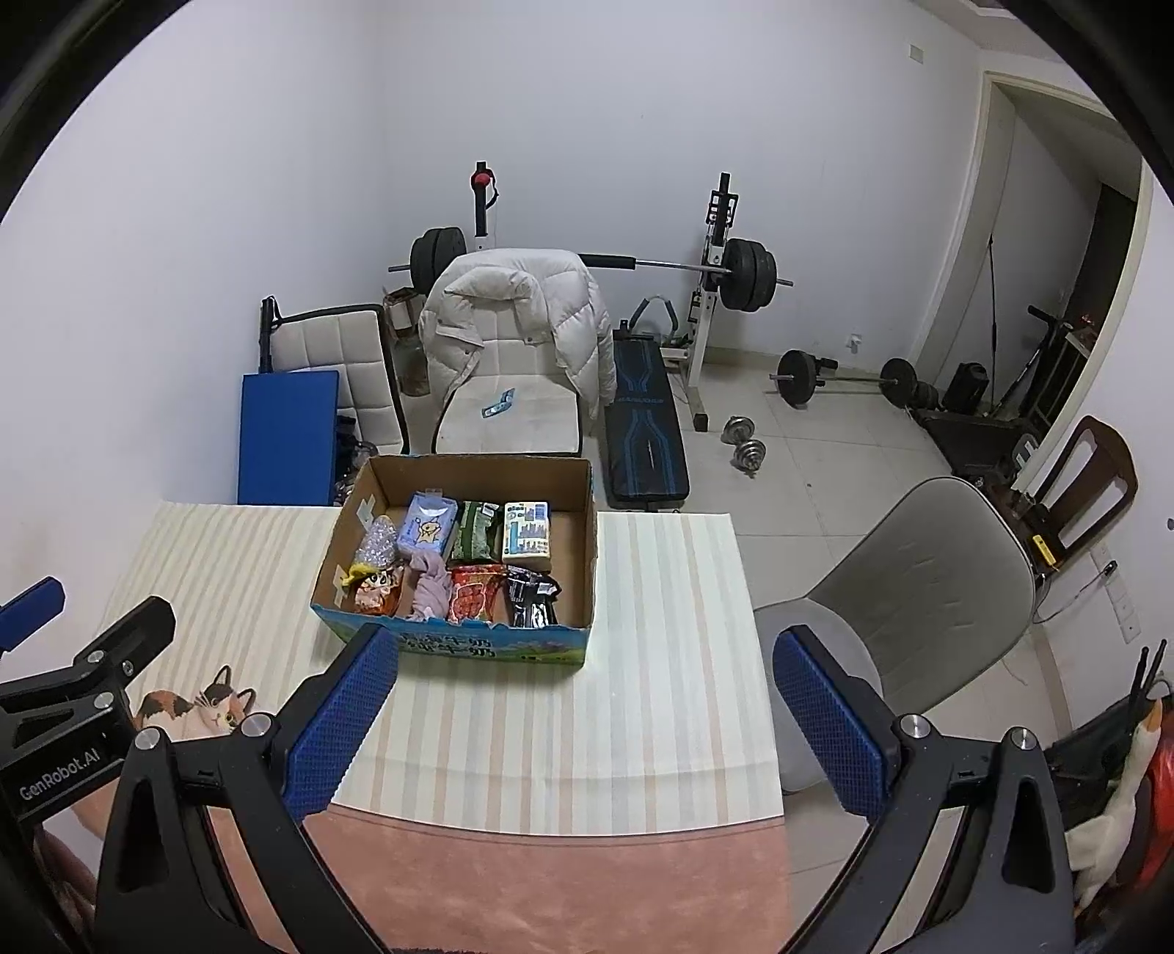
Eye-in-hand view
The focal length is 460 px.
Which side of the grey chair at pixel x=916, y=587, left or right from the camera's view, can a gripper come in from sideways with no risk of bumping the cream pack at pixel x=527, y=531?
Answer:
right
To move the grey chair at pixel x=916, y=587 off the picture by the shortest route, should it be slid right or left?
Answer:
right
